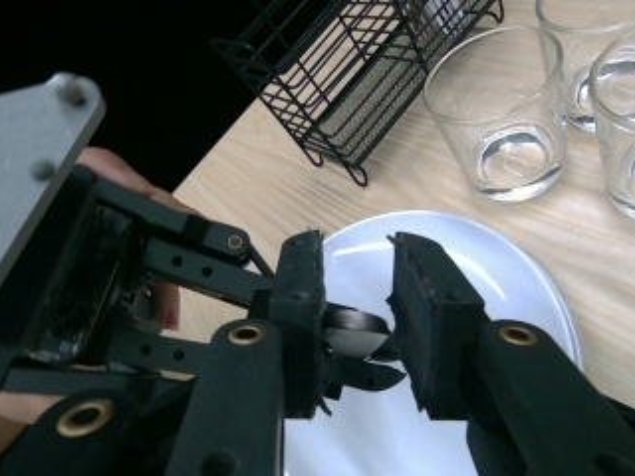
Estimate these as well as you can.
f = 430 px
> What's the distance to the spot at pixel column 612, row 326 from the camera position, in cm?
21.8
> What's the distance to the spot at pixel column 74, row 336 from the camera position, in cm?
12.2
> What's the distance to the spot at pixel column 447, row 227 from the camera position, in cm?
27.4
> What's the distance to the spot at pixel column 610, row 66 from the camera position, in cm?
20.8
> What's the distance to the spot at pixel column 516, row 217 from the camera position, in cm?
27.6
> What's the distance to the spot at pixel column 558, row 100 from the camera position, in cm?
22.5
